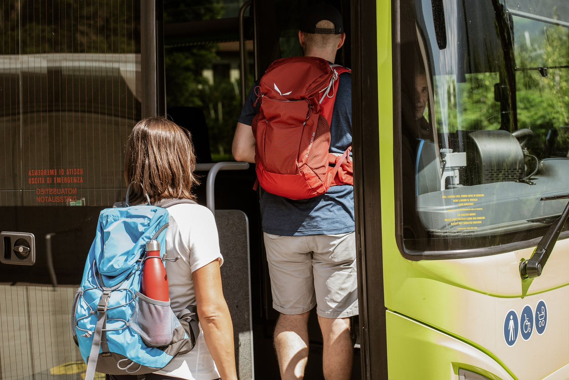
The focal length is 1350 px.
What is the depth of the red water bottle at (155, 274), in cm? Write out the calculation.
Opposite edges: (155, 240), (155, 300)
Actual size ≈ 17.8 cm
Size in pixels = 300 - 240 = 60 px
Depth = focal length × actual size / size in pixels = 1350 × 17.8 / 60 = 400.5 cm
